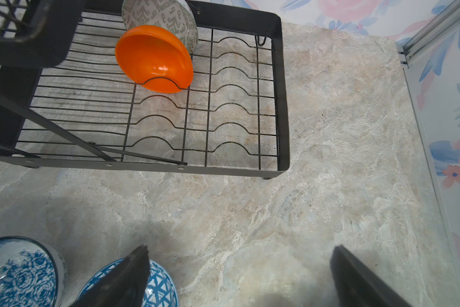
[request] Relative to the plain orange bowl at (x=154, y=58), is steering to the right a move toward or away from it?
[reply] away from
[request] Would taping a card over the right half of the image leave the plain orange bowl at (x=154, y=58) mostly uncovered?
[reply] yes
